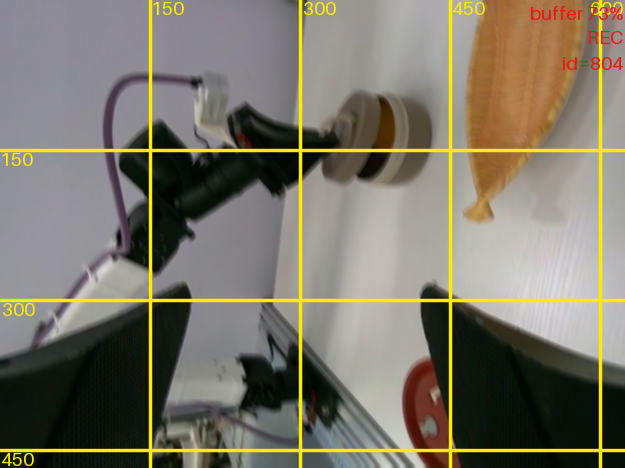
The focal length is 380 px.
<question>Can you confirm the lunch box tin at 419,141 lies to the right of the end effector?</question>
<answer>Yep.</answer>
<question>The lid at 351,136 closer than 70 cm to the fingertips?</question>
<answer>Yep.</answer>
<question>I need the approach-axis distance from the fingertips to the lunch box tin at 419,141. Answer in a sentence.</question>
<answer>In the gripper's forward direction, the gap from the tips to the lunch box tin at 419,141 measures 30.0 cm.</answer>
